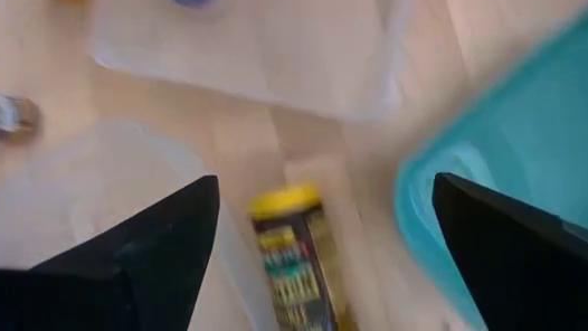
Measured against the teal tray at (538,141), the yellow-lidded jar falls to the left in the image.
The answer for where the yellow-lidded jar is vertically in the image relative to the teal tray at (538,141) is down.
